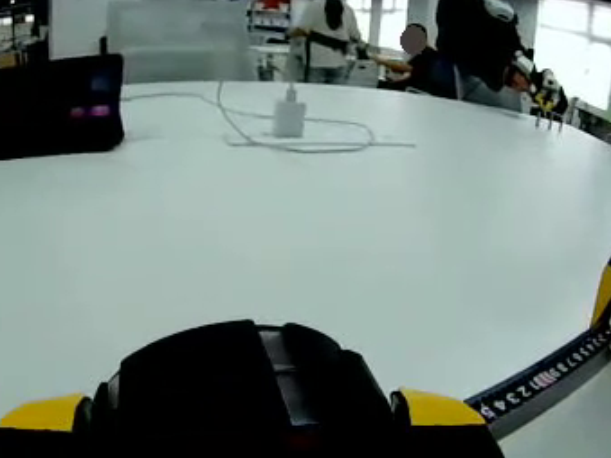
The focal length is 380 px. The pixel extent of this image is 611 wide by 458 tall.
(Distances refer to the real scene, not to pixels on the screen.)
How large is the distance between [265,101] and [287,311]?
66.5 cm

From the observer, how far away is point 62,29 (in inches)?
127.76

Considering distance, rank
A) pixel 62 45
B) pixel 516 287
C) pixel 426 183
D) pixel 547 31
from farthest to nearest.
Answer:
pixel 547 31
pixel 62 45
pixel 426 183
pixel 516 287

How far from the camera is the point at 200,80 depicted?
1.070 metres

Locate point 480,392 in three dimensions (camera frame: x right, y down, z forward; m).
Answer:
(0.093, 0.083, 0.170)

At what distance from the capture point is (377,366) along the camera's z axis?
196mm

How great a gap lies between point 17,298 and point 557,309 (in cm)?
39.6

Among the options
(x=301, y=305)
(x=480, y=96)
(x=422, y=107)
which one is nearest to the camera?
(x=301, y=305)

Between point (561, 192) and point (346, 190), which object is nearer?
point (346, 190)

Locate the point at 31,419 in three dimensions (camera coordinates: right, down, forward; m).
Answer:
(-0.067, 0.049, 0.069)

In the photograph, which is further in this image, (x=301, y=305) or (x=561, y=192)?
(x=561, y=192)

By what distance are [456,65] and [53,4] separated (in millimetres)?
4283

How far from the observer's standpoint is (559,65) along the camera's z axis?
456.9 cm

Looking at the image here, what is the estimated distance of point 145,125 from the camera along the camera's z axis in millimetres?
564

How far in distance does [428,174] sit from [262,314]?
0.353 m

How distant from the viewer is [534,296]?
0.268 metres

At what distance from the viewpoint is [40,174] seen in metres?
0.362

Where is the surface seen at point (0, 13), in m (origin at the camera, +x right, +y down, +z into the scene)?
(-4.341, -3.223, 3.570)

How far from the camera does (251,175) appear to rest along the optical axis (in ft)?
1.345

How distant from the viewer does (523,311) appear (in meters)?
0.250

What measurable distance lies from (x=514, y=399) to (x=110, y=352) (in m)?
0.218

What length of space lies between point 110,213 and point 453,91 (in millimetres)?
1503

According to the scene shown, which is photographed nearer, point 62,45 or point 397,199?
point 397,199
